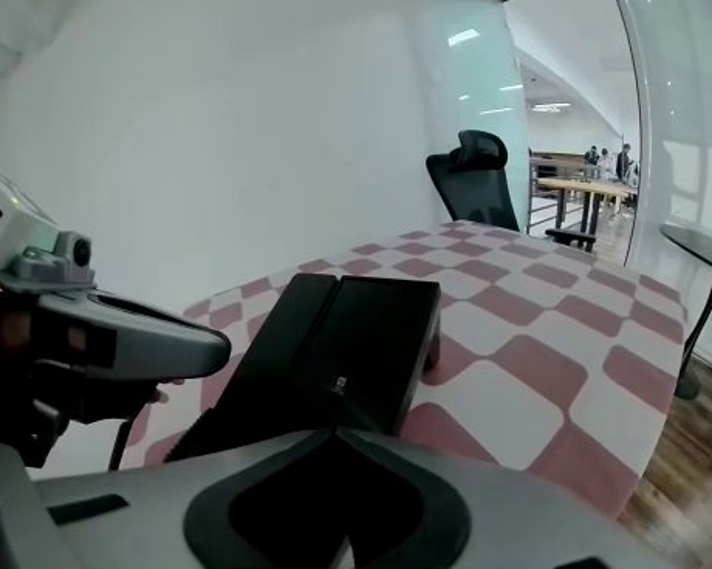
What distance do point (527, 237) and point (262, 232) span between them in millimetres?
952

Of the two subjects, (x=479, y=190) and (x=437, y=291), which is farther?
(x=479, y=190)

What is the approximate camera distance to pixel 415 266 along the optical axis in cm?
43.1

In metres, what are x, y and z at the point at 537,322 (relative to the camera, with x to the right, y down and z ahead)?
(0.214, 0.039, 0.238)

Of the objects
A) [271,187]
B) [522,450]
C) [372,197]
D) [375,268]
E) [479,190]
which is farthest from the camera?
[372,197]

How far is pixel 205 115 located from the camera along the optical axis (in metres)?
0.71

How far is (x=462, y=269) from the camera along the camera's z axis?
389mm

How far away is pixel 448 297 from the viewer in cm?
31.8

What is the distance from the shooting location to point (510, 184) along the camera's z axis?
169.4 cm

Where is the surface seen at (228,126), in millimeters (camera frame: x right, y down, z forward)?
(-487, -645, 768)

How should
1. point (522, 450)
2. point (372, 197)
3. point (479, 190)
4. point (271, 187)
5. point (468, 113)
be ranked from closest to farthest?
point (522, 450)
point (271, 187)
point (479, 190)
point (372, 197)
point (468, 113)

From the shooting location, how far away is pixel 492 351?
0.21 meters

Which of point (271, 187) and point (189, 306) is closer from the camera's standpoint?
point (189, 306)

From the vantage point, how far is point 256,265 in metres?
1.01

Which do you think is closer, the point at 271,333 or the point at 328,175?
the point at 271,333

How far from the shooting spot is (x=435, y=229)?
0.65 m

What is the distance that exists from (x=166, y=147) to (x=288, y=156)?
1.630ft

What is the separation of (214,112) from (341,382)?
1.09 meters

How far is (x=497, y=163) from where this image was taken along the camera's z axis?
3.295ft

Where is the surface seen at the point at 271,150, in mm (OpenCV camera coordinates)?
(-340, -569, 884)

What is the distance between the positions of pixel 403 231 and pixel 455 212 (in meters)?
0.41

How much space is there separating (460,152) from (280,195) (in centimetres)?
78.5

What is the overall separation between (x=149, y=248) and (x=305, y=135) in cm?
81.5
